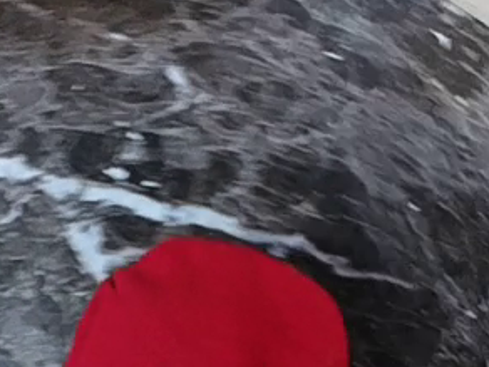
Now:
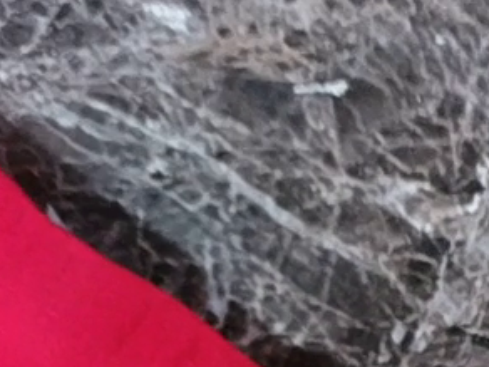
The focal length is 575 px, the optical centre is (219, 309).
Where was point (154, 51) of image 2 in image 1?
out of view
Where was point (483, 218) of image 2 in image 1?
out of view
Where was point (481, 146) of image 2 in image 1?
out of view
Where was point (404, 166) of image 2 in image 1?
out of view
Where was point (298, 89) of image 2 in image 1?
out of view
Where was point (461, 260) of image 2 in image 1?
out of view
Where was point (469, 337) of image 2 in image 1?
out of view
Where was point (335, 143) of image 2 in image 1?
out of view
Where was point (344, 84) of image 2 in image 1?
out of view
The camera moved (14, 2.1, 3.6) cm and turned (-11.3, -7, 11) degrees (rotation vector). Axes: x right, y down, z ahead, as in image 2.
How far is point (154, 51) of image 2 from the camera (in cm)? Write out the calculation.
Match in image 1: out of view, so can't triangulate
Depth by eye ~ 9.0 cm
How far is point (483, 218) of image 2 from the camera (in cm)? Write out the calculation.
Match in image 1: out of view, so can't triangulate
Depth by eye ~ 8.4 cm
